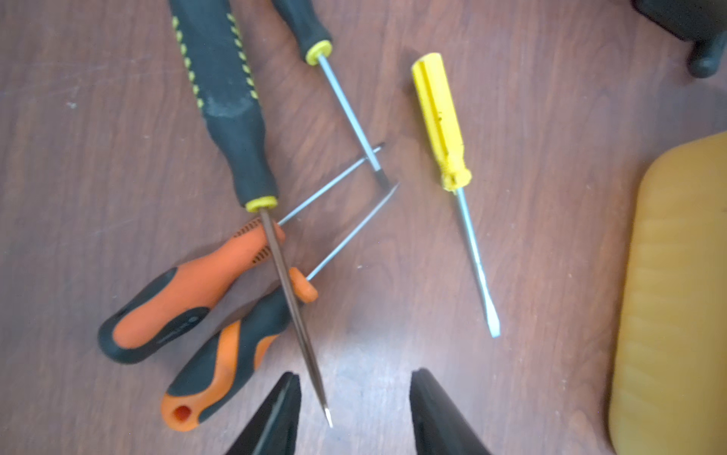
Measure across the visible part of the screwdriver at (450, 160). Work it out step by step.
Physical size ≈ 16.1 cm
Opposite edges: (424, 55), (496, 337)
Size in the image = √((496 − 424)² + (337 − 55)²) = 291 px
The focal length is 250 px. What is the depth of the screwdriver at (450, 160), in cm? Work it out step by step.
Depth = focal length × physical size / size in the image = 250 × 16.1 / 291 = 13.8 cm
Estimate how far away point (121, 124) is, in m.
0.120
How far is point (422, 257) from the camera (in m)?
0.152
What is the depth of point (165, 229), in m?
0.124
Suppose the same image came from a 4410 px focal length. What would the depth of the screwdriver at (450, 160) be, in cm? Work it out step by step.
Depth = focal length × physical size / size in the image = 4410 × 16.1 / 291 = 244.0 cm
